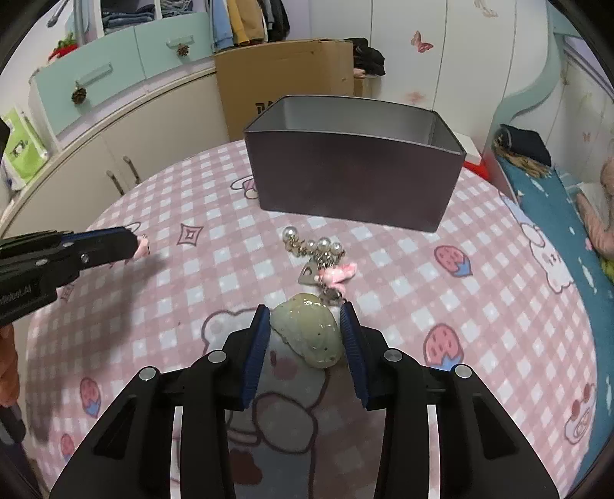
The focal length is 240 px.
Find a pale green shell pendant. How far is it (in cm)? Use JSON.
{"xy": [309, 334], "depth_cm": 11.4}
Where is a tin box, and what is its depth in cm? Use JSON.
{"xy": [353, 177], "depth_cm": 14.3}
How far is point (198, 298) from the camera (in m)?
0.140
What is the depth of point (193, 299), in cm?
14.0
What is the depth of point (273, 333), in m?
0.124
